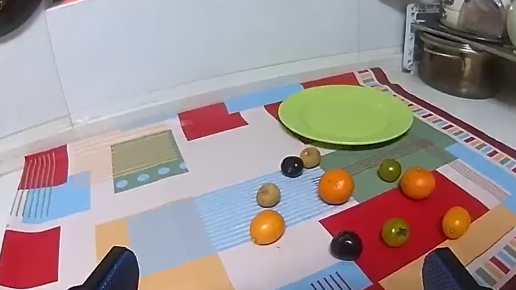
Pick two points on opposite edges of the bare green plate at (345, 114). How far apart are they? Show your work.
Actual span ≈ 22.1 cm
Opposite edges: (279, 115), (412, 115)
Span in pixels = 412 - 279 = 133 px
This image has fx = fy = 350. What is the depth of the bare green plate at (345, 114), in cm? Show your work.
Distance = focal length · actual span / span in pixels = 350 · 22.1 / 133 = 58.2 cm
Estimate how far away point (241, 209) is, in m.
0.394
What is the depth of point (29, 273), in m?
0.295
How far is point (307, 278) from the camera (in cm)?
30.5
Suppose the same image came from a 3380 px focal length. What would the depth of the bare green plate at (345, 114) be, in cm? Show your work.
Distance = focal length · actual span / span in pixels = 3380 · 22.1 / 133 = 561.6 cm
